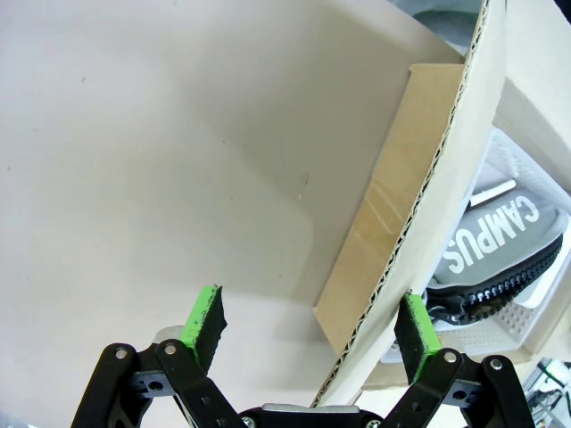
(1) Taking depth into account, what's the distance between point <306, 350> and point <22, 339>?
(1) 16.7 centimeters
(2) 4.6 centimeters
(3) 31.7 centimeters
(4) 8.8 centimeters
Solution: (3)
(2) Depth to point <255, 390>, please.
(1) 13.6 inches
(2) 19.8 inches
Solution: (1)
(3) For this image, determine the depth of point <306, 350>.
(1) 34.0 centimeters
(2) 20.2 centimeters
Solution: (1)
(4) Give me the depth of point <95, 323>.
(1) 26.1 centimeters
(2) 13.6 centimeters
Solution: (1)
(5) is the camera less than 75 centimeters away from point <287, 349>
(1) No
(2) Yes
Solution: (2)
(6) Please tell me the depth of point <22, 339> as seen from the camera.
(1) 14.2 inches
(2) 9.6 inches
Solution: (2)
